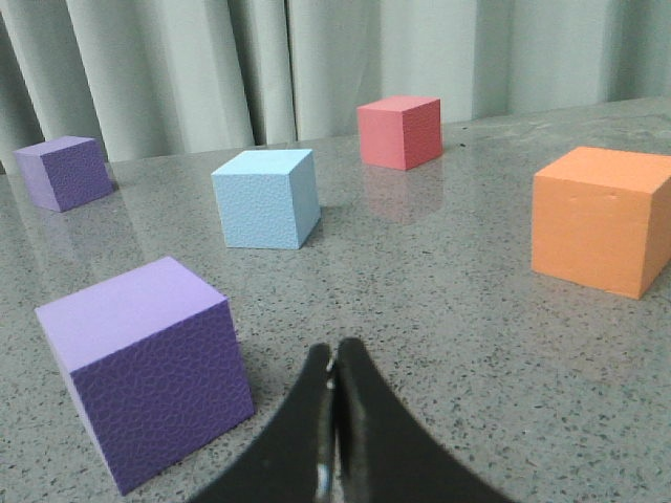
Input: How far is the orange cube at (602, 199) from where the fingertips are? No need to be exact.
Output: roughly 210 mm
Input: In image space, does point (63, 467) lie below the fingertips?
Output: yes
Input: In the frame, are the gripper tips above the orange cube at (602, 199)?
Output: no
